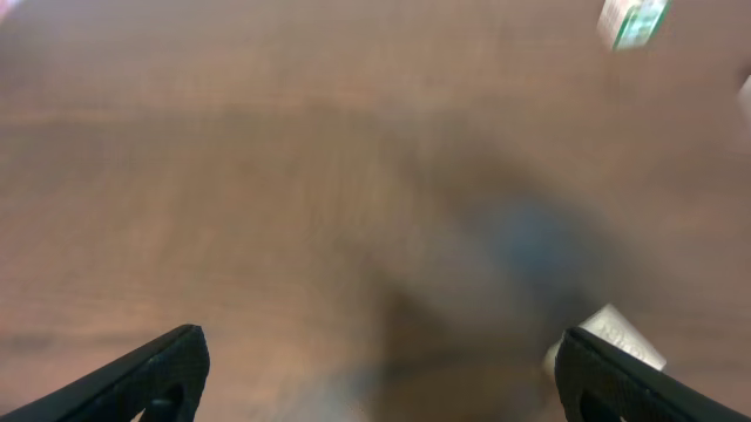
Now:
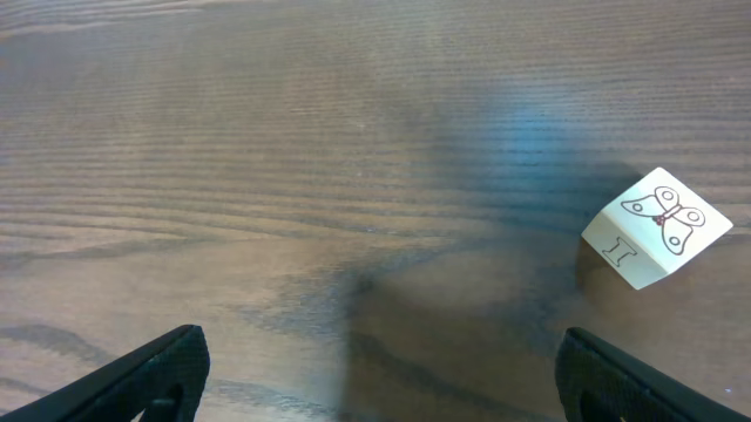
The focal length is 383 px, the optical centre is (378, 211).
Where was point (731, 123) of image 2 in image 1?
[673, 256]
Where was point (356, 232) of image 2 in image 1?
[354, 334]
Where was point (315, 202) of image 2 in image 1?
[318, 302]
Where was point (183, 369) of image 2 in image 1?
on the gripper
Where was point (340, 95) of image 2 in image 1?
[345, 202]
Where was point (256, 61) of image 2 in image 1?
[271, 163]
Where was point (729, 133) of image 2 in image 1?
[671, 264]
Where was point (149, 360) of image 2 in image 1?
on the gripper
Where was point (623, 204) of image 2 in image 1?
hidden
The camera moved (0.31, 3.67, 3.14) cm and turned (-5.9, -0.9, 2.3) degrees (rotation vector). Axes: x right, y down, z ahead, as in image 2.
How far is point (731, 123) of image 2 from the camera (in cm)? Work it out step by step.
In image 1: (673, 256)
Lens distortion: small
With the camera's turn undone = (673, 256) rotated by (5.9, 0.9, -2.3) degrees = (682, 205)
Parallax in y = 205 - 123 = 82 px
Pixels from centre = 205 - 211 = -6 px
Depth = (focal length × move down - pixels from centre × move ahead) / parallax = (383 × 3.67 - (-6) × 3.14) / 82 = (1405.61 - (-18.84)) / 82 = 1424.45 / 82 = 17.4 cm
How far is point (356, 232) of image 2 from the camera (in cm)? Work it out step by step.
In image 1: (354, 334)
Lens distortion: small
With the camera's turn undone = (354, 334) rotated by (5.9, 0.9, -2.3) degrees = (365, 292)
Parallax in y = 292 - 232 = 60 px
Pixels from centre = 292 - 211 = 81 px
Depth = (focal length × move down - pixels from centre × move ahead) / parallax = (383 × 3.67 - 81 × 3.14) / 60 = (1405.61 - 254.34) / 60 = 1151.27 / 60 = 19.2 cm
